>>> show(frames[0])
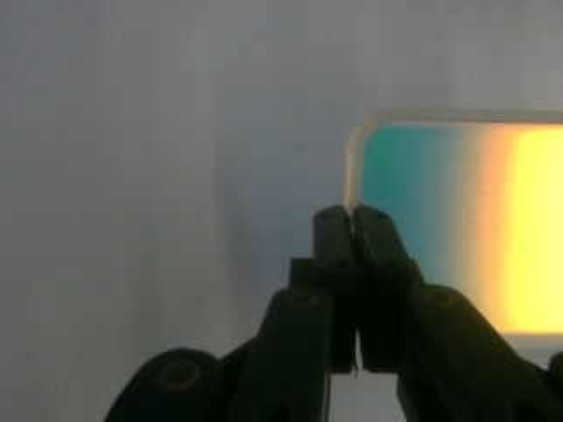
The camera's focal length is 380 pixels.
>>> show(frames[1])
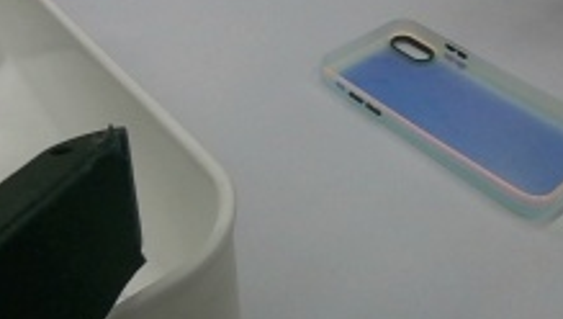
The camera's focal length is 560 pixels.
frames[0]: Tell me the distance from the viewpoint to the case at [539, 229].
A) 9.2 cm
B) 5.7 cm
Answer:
A) 9.2 cm
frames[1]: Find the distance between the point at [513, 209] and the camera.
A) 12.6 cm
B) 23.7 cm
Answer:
B) 23.7 cm
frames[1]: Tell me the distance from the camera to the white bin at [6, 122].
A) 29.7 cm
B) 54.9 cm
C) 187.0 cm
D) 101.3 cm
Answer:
A) 29.7 cm
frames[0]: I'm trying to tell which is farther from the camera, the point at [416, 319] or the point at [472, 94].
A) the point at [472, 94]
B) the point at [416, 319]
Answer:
A) the point at [472, 94]
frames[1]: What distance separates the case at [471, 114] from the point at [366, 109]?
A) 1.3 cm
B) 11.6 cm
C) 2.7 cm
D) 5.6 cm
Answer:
D) 5.6 cm
